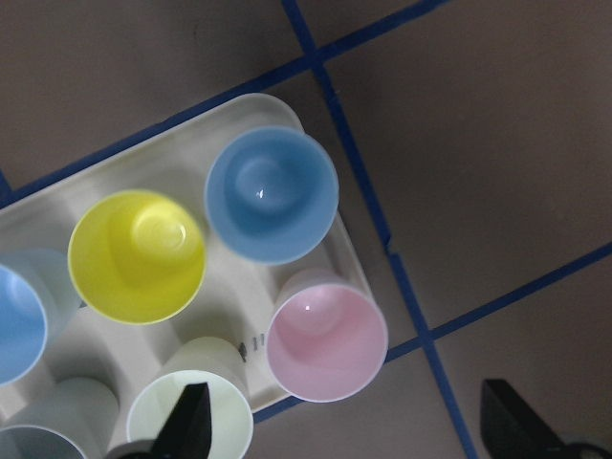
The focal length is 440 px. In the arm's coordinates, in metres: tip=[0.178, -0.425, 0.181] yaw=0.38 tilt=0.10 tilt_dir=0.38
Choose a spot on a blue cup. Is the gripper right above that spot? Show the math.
Blue cup: at (271, 191)
Spot straight below the gripper: (301, 277)
Gap right in the picture ≈ -0.022 m
Gap up in the picture ≈ 0.068 m
Picture right, in the arm's axes = (cos(yaw), sin(yaw)) = (cos(0.38), sin(0.38)) = (0.929, 0.371)
Picture up, in the arm's axes = (-sin(yaw), cos(yaw)) = (-0.371, 0.929)
Move = gap right × picture right + gap up × picture up = -0.022 × (0.929, 0.371) + 0.068 × (-0.371, 0.929) = (-0.046, 0.055) m
Goal = tip + move = (0.178, -0.425) + (-0.046, 0.055) = (0.132, -0.370) m
Distance to move = √((-0.046)² + 0.055²) = 0.072 m
Lined up (within 0.02 m)? 0.072 ≥ 0.02, so no
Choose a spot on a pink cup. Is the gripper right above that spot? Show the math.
Pink cup: at (328, 337)
Spot straight below the gripper: (301, 277)
Gap right in the picture ≈ 0.018 m
Gap up in the picture ≈ -0.043 m
Picture right, in the arm's axes = (cos(yaw), sin(yaw)) = (cos(0.38), sin(0.38)) = (0.929, 0.371)
Picture up, in the arm's axes = (-sin(yaw), cos(yaw)) = (-0.371, 0.929)
Move = gap right × picture right + gap up × picture up = 0.018 × (0.929, 0.371) + (-0.043) × (-0.371, 0.929) = (0.033, -0.033) m
Goal = tip + move = (0.178, -0.425) + (0.033, -0.033) = (0.211, -0.458) m
Distance to move = √(0.033² + (-0.033)²) = 0.047 m
Lined up (within 0.02 m)? 0.047 ≥ 0.02, so no
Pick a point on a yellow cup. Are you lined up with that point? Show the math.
Yellow cup: at (137, 252)
Spot straight below the gripper: (301, 277)
Gap right in the picture ≈ -0.121 m
Gap up in the picture ≈ 0.026 m
Picture right, in the arm's axes = (cos(yaw), sin(yaw)) = (cos(0.38), sin(0.38)) = (0.929, 0.371)
Picture up, in the arm's axes = (-sin(yaw), cos(yaw)) = (-0.371, 0.929)
Move = gap right × picture right + gap up × picture up = -0.121 × (0.929, 0.371) + 0.026 × (-0.371, 0.929) = (-0.122, -0.021) m
Goal = tip + move = (0.178, -0.425) + (-0.122, -0.021) = (0.056, -0.446) m
Distance to move = √((-0.122)² + (-0.021)²) = 0.124 m
Lined up (within 0.02 m)? 0.124 ≥ 0.02, so no
